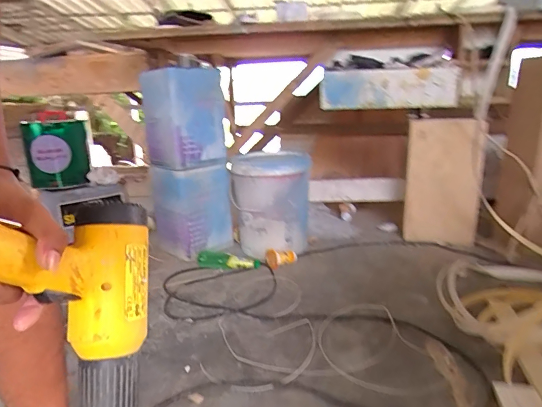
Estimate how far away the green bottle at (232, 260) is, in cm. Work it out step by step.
Opposite edges: (196, 258), (260, 264)
Real size: about 22.7 cm
Size in the image = sqrt((260 - 196)^2 + (264 - 258)^2) = 64 px
Focal length: about 390 px
Distance = focal length * real size / size in the image = 390 * 22.7 / 64 = 138.3 cm
